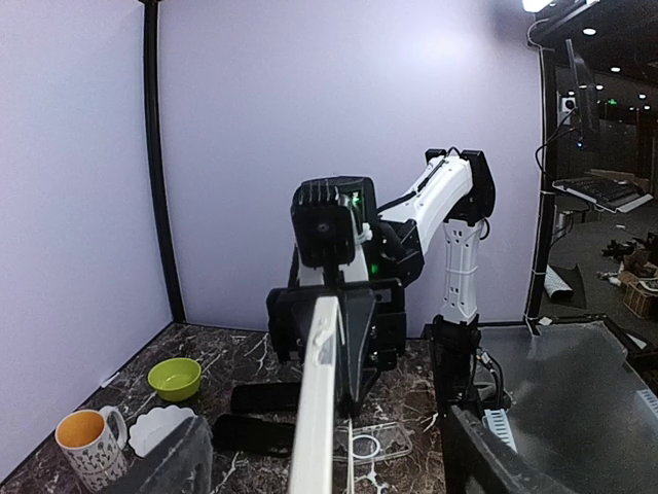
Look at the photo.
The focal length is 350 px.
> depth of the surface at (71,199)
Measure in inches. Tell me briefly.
The distance from the camera to the surface at (71,199) is 24.4 in.
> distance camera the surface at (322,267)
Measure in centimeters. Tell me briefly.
The range from the camera to the surface at (322,267) is 23.3 cm.
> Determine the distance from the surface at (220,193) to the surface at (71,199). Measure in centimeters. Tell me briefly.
The distance of the surface at (220,193) from the surface at (71,199) is about 39.1 cm.
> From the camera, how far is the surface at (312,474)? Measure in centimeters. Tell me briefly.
From where the picture was taken, the surface at (312,474) is about 7.9 cm away.
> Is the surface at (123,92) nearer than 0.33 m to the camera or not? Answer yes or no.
no
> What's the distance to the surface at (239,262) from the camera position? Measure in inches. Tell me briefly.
From the viewpoint of this photo, the surface at (239,262) is 37.6 in away.
